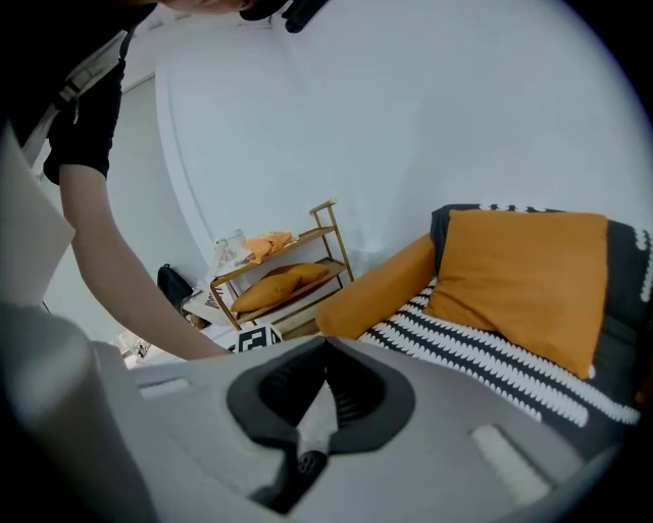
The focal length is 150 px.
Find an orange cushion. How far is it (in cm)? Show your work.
Position in the image: (272, 289)
Edge pixels: (259, 281), (271, 305)
Apparent size = sqrt((271 - 259)**2 + (305 - 281)**2) = 27 px
Actual size ~ 12.4 cm
Distance from the camera = focal length * actual size / apparent size = 150 * 12.4 / 27 = 68.9 cm
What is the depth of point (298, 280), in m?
0.762
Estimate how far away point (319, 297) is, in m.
1.194
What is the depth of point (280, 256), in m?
1.014
